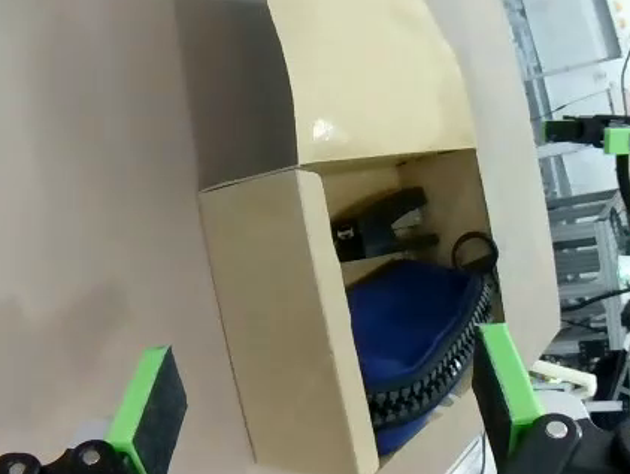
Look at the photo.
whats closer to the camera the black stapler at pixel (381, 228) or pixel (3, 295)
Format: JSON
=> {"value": "pixel (3, 295)"}
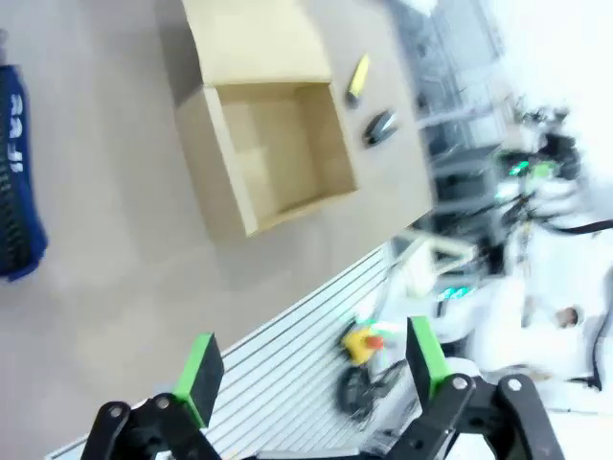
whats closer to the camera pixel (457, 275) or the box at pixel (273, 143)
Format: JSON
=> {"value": "box at pixel (273, 143)"}
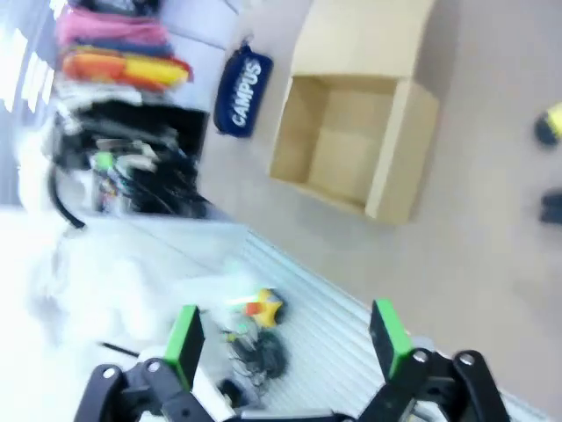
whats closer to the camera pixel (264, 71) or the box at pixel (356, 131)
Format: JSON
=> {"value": "box at pixel (356, 131)"}
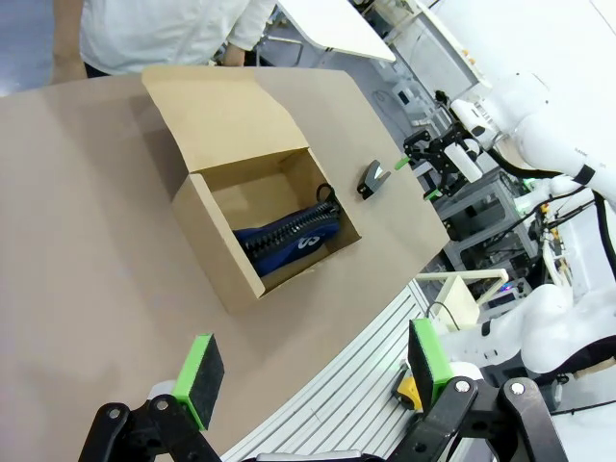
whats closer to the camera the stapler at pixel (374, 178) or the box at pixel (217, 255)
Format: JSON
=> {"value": "box"}
